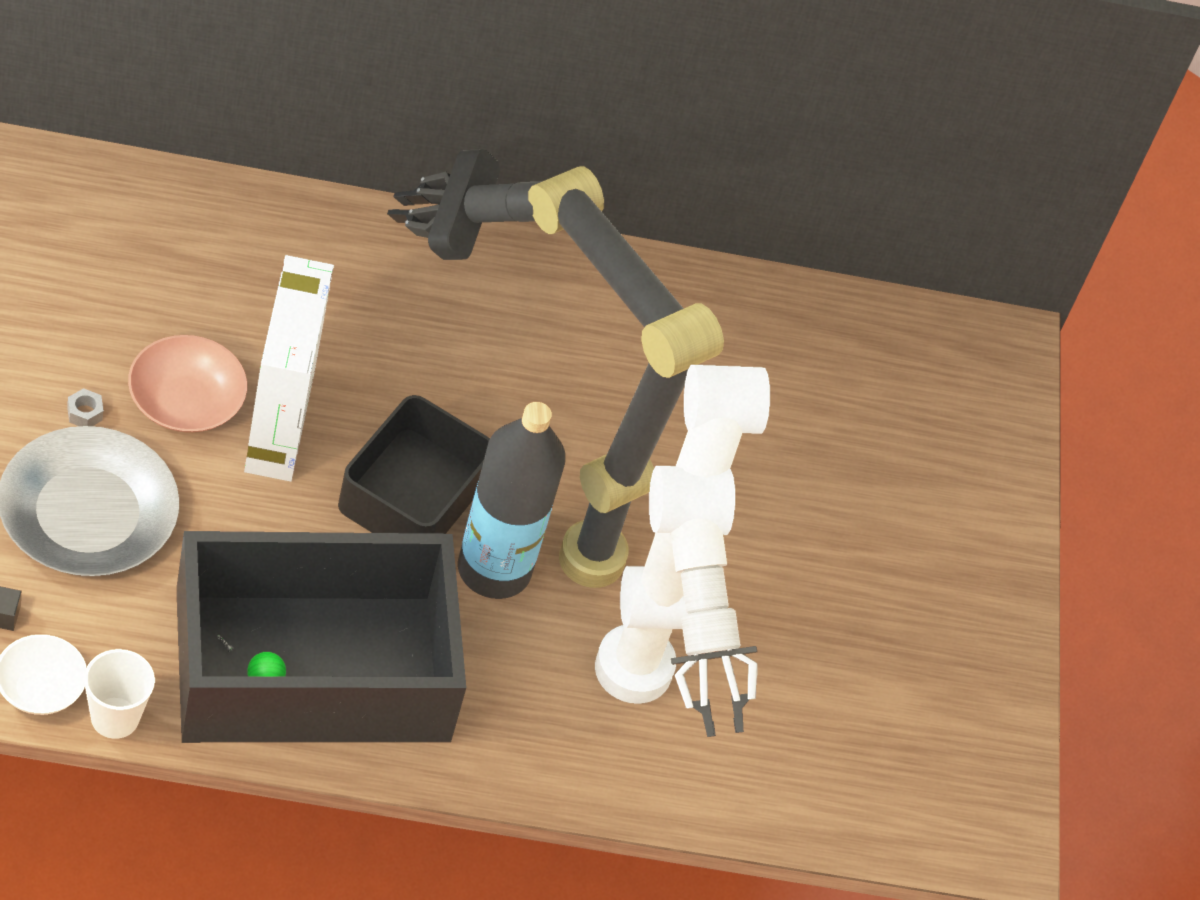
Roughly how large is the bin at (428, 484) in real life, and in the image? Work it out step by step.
Physical span ≈ 13.9 cm
Opposite edges: (365, 445), (466, 507)
Apparent span = √((466 − 365)² + (507 − 445)²) = 119 px
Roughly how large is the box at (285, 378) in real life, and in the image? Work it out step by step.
Physical span ≈ 26.4 cm
Opposite edges: (266, 476), (309, 260)
Apparent span = √((309 − 266)² + (476 − 260)²) = 220 px
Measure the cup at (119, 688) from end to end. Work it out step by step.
Physical span ≈ 9.6 cm
Opposite edges: (119, 650), (119, 737)
Apparent span = 737 − 650 = 87 px
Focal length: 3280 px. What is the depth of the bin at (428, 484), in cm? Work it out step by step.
Distance = focal length × physical span / apparent span = 3280 × 13.9 / 119 = 383.1 cm
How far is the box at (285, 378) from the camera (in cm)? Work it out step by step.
Distance = focal length × physical span / apparent span = 3280 × 26.4 / 220 = 393.6 cm
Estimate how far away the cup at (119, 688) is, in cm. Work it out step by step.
Distance = focal length × physical span / apparent span = 3280 × 9.6 / 87 = 361.9 cm
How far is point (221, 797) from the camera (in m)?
4.443
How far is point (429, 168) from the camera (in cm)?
406.5
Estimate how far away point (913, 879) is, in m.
3.678
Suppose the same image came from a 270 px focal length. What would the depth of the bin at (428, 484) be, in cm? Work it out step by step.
Distance = focal length × physical span / apparent span = 270 × 13.9 / 119 = 31.5 cm
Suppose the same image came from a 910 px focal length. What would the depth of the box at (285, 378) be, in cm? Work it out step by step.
Distance = focal length × physical span / apparent span = 910 × 26.4 / 220 = 109.2 cm
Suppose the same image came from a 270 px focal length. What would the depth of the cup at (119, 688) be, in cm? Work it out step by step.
Distance = focal length × physical span / apparent span = 270 × 9.6 / 87 = 29.8 cm
